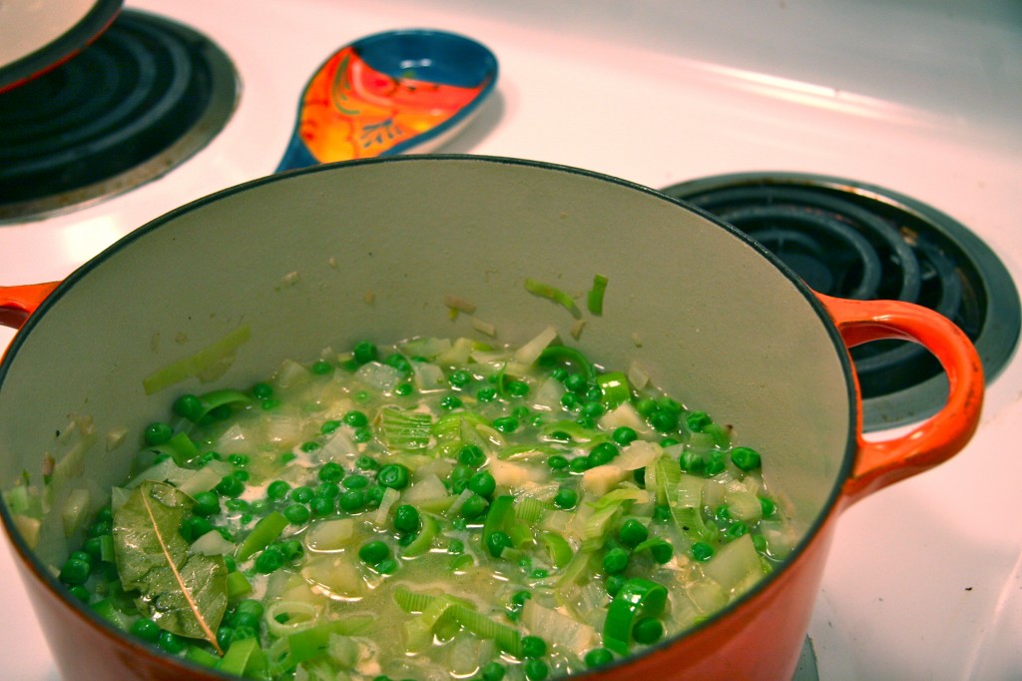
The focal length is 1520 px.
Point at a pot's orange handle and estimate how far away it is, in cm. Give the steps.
Pixel: (937, 426)
Edges: (906, 304), (919, 471)
Size in pixels = sqrt((919 - 906)**2 + (471 - 304)**2) = 168 px
Real size ~ 5.4 cm
Distance = focal length * real size / size in pixels = 1520 * 5.4 / 168 = 48.9 cm
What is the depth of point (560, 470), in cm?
63.5
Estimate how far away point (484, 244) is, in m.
0.665
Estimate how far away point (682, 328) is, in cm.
63.7
